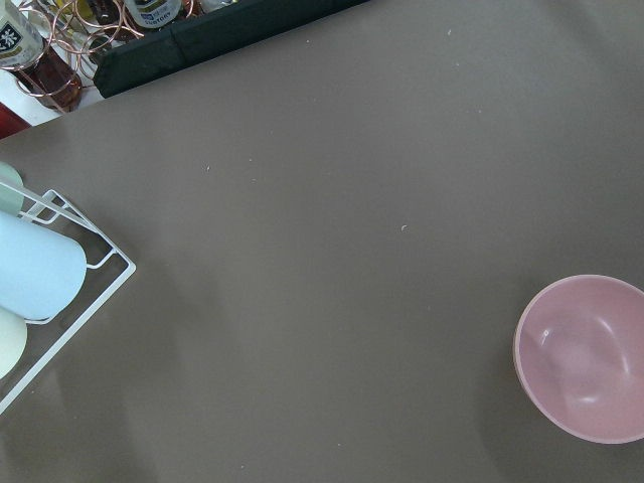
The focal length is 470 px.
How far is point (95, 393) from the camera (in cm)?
44.3
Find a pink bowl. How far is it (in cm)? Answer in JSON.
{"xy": [580, 331], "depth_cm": 43.3}
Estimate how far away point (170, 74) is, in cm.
52.9
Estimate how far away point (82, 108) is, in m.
0.568
